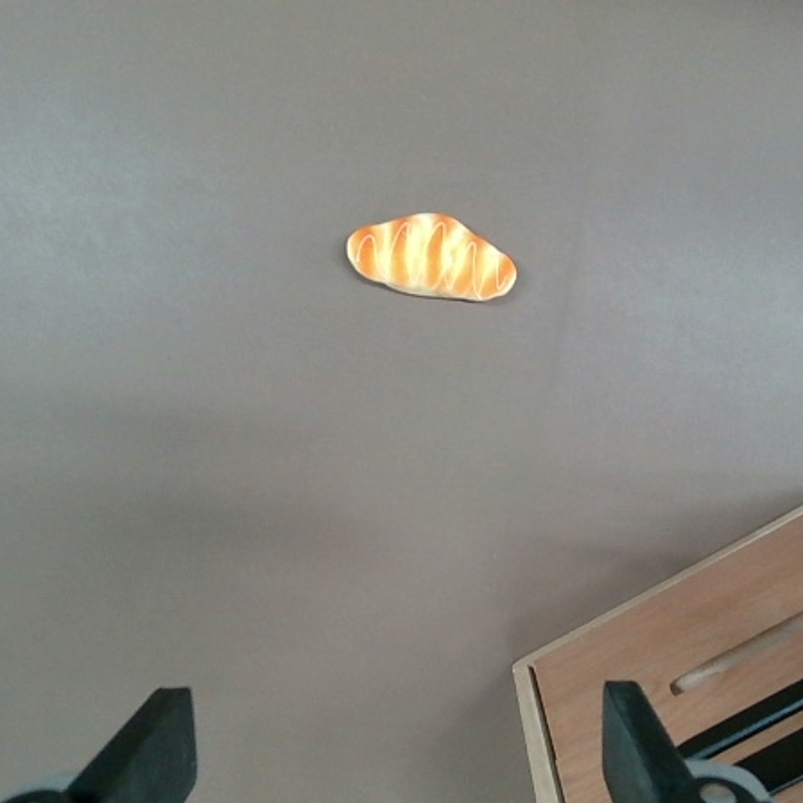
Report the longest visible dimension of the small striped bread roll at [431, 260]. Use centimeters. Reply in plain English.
The longest visible dimension of the small striped bread roll at [431, 260] is 13.2 centimeters.

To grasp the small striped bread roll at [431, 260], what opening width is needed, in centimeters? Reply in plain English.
The true width of the small striped bread roll at [431, 260] is 6.2 centimeters.

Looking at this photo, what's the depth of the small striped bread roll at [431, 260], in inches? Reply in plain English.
The distance from the camera to the small striped bread roll at [431, 260] is 20.9 inches.

